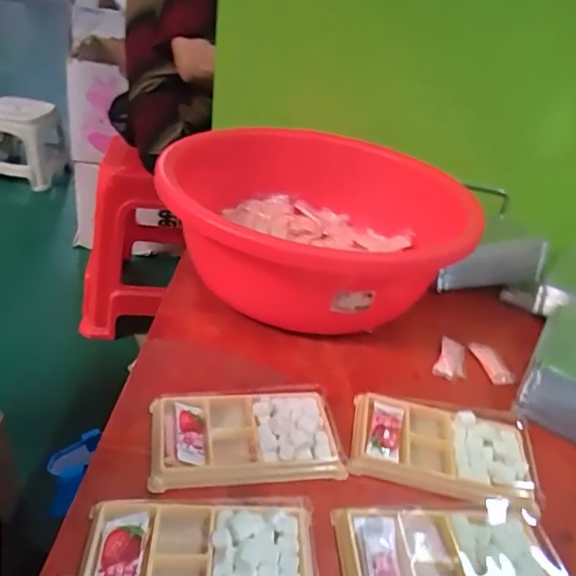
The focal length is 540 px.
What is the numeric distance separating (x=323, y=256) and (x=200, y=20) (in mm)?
785

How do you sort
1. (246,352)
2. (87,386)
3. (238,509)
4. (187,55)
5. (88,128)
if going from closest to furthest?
(238,509), (246,352), (187,55), (88,128), (87,386)

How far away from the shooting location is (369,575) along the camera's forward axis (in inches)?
12.82

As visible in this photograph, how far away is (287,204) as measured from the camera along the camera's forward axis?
0.671m

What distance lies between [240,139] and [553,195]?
0.375 m

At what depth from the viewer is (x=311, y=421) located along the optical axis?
417 millimetres

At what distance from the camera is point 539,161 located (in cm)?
58.6

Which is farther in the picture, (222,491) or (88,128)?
(88,128)

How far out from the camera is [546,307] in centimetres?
55.6

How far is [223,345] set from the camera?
50.6 cm

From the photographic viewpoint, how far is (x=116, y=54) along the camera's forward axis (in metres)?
1.638

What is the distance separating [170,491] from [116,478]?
0.128ft

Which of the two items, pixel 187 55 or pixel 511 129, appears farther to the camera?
pixel 187 55

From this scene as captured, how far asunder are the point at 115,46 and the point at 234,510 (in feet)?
5.288

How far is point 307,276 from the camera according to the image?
0.430 m

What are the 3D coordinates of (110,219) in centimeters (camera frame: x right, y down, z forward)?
(-43.7, -16.8, 132.9)

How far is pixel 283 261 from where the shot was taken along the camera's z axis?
16.53 inches

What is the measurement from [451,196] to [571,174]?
5.55 inches

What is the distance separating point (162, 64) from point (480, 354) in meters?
0.921

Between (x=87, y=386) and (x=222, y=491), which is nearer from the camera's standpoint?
(x=222, y=491)

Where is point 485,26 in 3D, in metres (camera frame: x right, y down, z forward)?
(0.122, -0.161, 0.334)

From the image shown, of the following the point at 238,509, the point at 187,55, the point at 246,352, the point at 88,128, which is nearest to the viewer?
the point at 238,509

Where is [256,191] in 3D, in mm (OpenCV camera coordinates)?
(-41, -126, 708)
